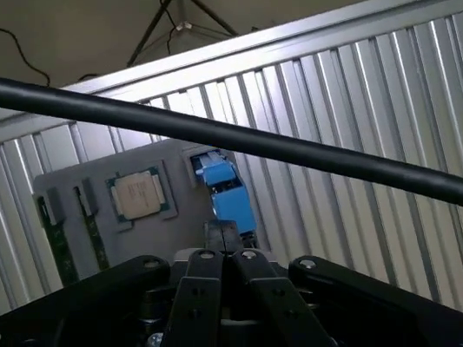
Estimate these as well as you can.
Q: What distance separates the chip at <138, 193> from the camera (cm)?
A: ~33 cm
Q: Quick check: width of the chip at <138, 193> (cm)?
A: ~5 cm
